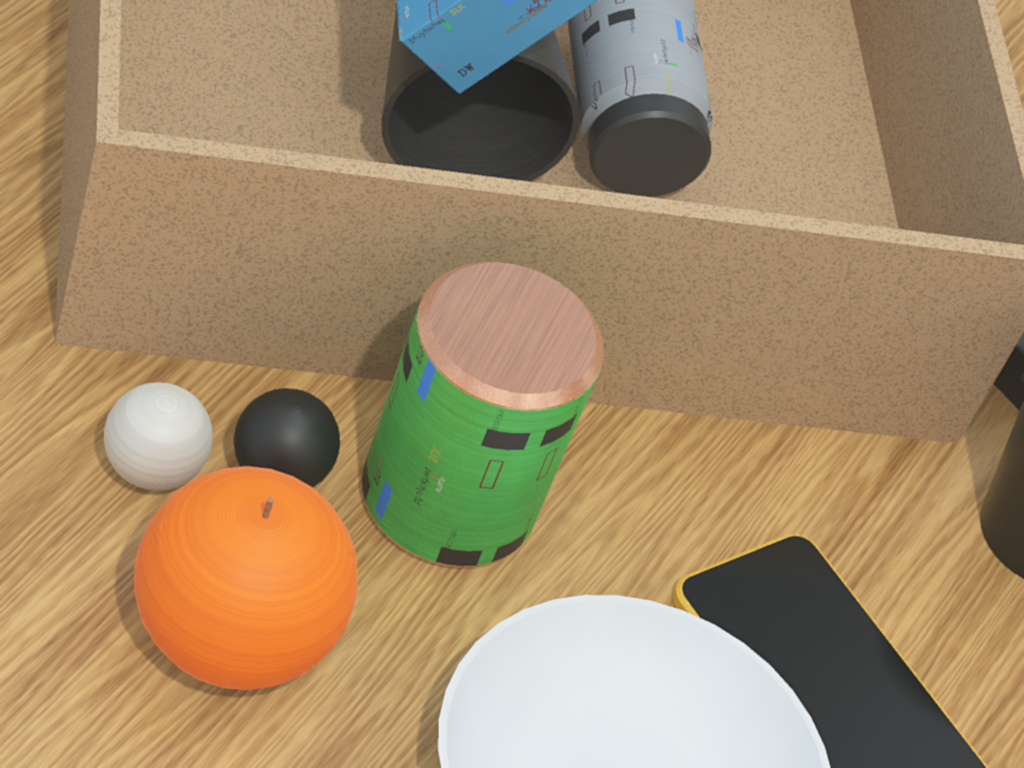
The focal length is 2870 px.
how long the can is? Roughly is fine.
0.13 metres.

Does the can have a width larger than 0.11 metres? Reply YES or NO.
NO.

